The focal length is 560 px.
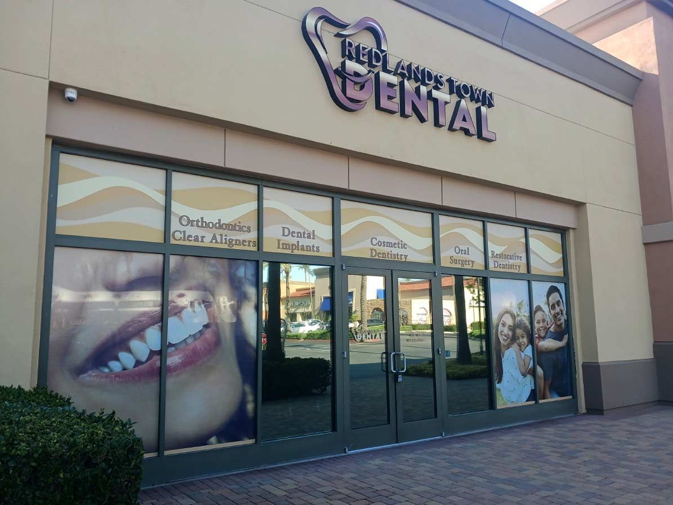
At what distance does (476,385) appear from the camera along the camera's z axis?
10201 millimetres

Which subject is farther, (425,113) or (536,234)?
(536,234)

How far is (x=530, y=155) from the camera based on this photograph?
37.5 feet

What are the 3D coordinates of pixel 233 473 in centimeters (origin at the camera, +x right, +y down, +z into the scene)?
(-131, 280, 713)

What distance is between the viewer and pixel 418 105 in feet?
31.2

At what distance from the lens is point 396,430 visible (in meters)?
8.88

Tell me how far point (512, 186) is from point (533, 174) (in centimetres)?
76

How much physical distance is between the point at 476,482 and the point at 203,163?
17.3 ft

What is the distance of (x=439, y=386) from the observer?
31.5 ft

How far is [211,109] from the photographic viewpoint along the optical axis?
23.9 ft

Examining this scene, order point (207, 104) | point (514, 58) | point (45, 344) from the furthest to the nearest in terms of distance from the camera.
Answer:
1. point (514, 58)
2. point (207, 104)
3. point (45, 344)

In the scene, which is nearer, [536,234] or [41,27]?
[41,27]

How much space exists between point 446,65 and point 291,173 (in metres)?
4.06

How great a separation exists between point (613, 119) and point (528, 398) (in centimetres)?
728

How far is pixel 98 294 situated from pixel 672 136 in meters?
13.6

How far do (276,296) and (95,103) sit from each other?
335 centimetres

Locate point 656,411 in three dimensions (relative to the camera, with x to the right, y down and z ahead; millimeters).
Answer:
(6991, 3461, 12157)

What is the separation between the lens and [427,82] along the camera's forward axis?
32.1 ft

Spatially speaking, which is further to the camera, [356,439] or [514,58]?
[514,58]

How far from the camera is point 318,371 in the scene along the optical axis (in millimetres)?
8175

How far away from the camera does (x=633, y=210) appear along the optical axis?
13600mm

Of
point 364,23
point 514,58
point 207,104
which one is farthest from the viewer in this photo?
point 514,58

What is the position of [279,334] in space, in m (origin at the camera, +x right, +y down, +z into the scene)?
(-0.79, 1.14, 7.80)
